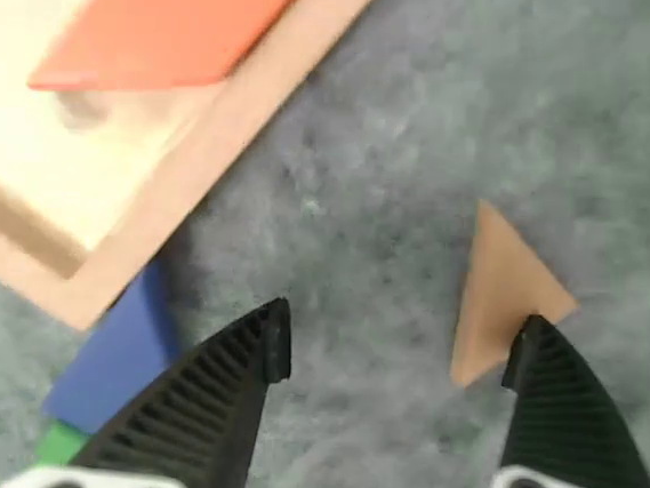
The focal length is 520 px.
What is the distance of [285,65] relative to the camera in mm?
95

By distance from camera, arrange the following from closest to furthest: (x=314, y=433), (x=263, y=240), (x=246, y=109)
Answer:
(x=246, y=109), (x=263, y=240), (x=314, y=433)

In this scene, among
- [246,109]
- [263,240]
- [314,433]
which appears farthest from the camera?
[314,433]

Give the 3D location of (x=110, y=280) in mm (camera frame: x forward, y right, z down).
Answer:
(110, -46, 8)

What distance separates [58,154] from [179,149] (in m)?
0.028

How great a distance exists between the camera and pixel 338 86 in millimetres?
105

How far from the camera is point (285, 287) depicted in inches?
4.82

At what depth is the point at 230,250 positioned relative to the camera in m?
0.119

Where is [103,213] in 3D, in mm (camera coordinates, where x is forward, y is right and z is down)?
(112, -48, -7)

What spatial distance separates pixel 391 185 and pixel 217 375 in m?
0.053

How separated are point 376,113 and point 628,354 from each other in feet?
0.290

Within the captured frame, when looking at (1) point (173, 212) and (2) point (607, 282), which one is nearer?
(1) point (173, 212)

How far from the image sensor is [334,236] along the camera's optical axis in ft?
0.387

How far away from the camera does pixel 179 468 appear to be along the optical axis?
0.260 ft

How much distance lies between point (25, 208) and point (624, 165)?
0.130 metres

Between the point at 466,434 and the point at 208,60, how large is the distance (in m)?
0.113

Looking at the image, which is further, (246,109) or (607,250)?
(607,250)

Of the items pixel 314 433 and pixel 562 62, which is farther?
pixel 314 433

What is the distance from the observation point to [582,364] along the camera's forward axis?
100mm

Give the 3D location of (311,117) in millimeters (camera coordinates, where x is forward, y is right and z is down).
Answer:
(107, -3, -26)

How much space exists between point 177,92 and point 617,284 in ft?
0.356

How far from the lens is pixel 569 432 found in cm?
8.6

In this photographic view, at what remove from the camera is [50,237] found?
0.113 m
